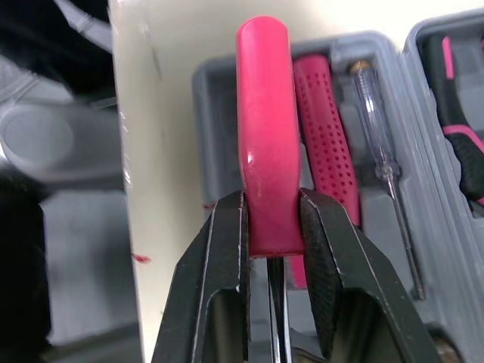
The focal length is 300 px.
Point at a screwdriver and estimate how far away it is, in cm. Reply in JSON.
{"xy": [365, 82], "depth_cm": 16.5}
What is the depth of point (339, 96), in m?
0.168
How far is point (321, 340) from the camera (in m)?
0.069
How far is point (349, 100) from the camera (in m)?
0.167
